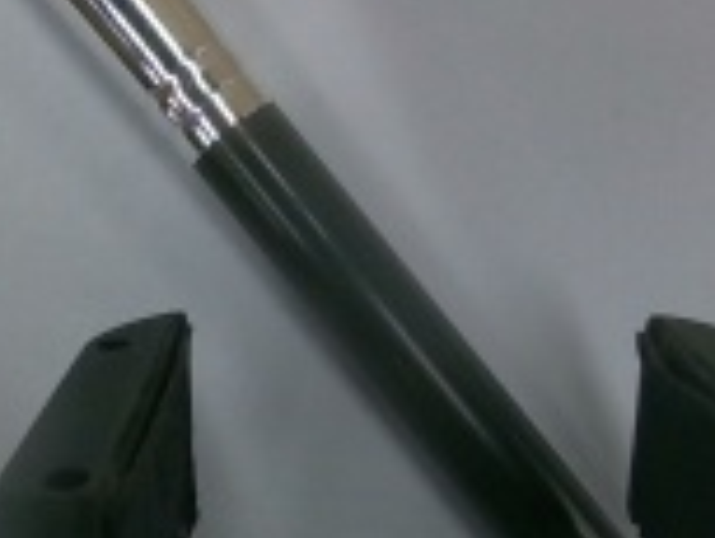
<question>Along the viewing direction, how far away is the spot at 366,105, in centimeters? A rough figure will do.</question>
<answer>13 centimetres</answer>
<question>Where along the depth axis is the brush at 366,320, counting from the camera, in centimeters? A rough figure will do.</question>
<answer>12 centimetres</answer>
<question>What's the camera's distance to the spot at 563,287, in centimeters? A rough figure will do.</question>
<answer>13 centimetres</answer>
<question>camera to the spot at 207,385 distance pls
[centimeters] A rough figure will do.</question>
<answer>12 centimetres</answer>
